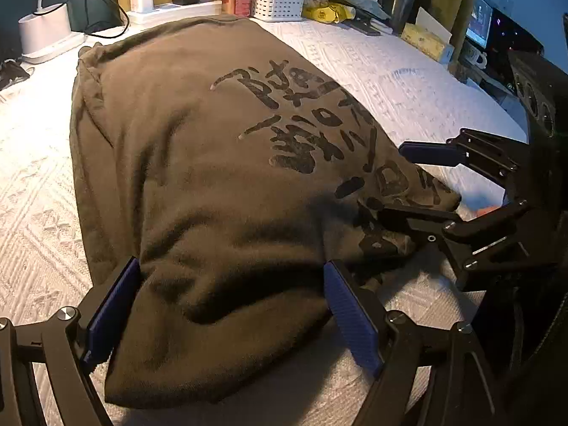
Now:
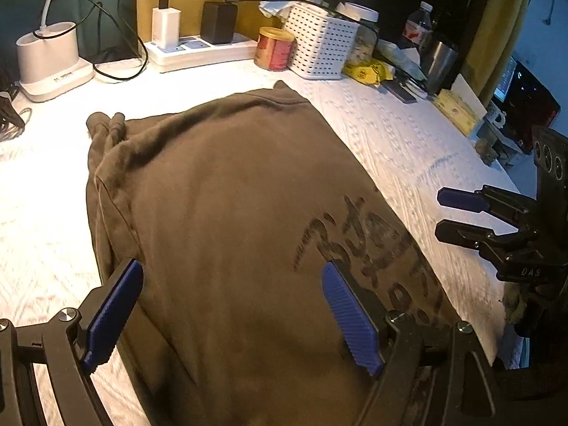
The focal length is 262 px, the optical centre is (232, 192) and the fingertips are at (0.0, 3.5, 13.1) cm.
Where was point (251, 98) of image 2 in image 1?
[196, 19]
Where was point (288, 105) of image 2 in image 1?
[231, 21]
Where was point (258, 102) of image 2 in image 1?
[203, 21]
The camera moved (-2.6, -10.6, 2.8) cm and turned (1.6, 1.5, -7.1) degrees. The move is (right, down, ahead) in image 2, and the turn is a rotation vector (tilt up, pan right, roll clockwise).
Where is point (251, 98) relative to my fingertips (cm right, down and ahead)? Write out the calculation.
In image 1: (196, 19)
Lens distortion: too large to triangulate
Depth by eye ~ 23.8 cm
Right of the camera ~ 1.8 cm
Down from the camera ~ -9.0 cm
Offset = (right, down, depth) - fingertips = (1.8, -9.0, 23.8) - (0.0, 3.5, 13.1) = (1.8, -12.5, 10.7) cm
Between the fingers? no
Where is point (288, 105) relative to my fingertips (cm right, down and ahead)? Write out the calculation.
In image 1: (231, 21)
Lens distortion: too large to triangulate
Depth by eye ~ 25.5 cm
Right of the camera ~ 5.8 cm
Down from the camera ~ -9.0 cm
Offset = (right, down, depth) - fingertips = (5.8, -9.0, 25.5) - (0.0, 3.5, 13.1) = (5.8, -12.5, 12.4) cm
Between the fingers? no
